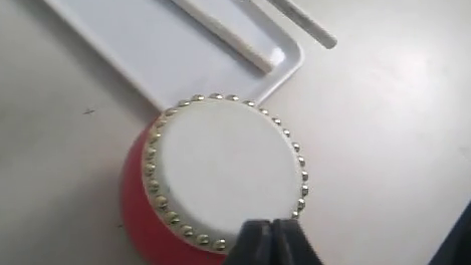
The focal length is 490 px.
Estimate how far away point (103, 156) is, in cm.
42.2
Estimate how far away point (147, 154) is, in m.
0.330
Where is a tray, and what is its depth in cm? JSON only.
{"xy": [158, 46], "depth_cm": 49.8}
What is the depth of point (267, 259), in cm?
9.6
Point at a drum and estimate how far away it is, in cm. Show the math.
Location: (216, 166)
Edges: (129, 237), (282, 126)
Apparent size = √((282 - 129)² + (237 - 126)²) = 189 px
True size ≈ 13.8 cm
Distance from the camera = focal length · true size / apparent size = 490 · 13.8 / 189 = 35.8 cm
